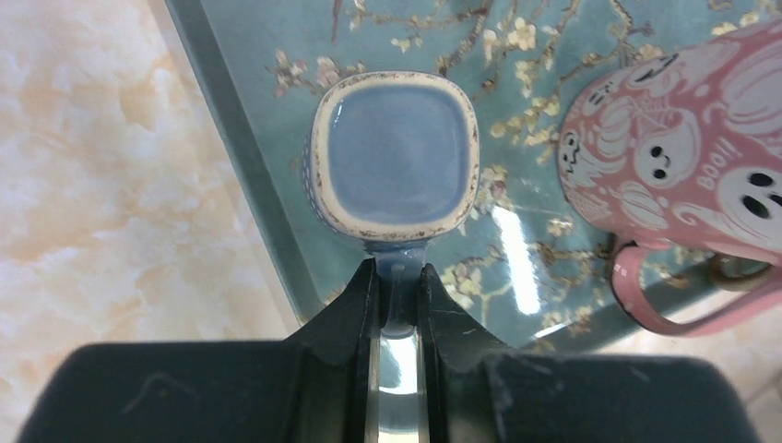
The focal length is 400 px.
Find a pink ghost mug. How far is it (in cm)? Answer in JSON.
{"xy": [673, 157], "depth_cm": 13.9}
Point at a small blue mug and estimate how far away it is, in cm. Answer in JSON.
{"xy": [396, 152], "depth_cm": 10.0}
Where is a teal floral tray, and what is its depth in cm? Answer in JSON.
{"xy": [277, 55], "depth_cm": 17.8}
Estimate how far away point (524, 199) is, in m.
0.207
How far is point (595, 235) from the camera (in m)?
0.218
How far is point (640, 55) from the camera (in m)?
0.212
